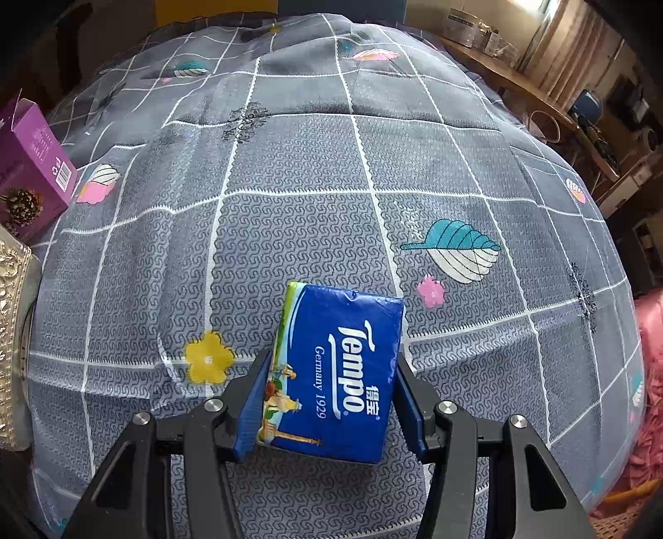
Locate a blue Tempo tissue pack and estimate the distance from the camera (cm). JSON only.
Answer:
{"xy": [336, 373], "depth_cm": 9.4}

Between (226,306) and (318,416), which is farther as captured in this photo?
(226,306)

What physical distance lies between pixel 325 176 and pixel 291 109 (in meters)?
0.102

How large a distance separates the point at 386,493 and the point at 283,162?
22.4 cm

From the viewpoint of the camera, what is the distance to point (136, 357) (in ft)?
0.363

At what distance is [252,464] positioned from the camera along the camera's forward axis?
100mm

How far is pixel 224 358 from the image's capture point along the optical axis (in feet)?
0.391

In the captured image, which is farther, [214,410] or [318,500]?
[318,500]

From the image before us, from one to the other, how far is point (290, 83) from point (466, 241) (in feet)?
0.832

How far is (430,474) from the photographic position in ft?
0.337

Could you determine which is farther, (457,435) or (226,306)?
(226,306)

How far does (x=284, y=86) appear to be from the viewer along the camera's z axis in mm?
216

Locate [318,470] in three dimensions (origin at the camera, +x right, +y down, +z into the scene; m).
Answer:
(-0.006, 0.089, 0.102)

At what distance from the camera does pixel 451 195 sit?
0.179 meters

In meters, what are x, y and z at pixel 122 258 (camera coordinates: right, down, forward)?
(-0.143, -0.022, 0.132)

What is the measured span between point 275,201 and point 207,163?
0.075 meters

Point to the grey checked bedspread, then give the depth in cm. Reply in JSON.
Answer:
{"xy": [290, 199], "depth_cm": 16.1}

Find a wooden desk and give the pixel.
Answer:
[518,87]

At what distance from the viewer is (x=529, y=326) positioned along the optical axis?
5.56 inches

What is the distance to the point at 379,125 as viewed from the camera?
200 millimetres
